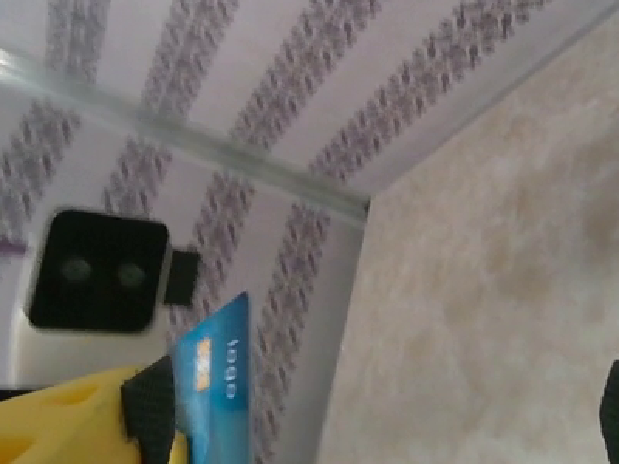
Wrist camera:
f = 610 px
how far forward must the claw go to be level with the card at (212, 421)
Approx. 0.021 m.

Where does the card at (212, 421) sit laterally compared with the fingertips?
0.036 m to the left.

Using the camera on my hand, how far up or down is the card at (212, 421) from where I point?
0.030 m down.

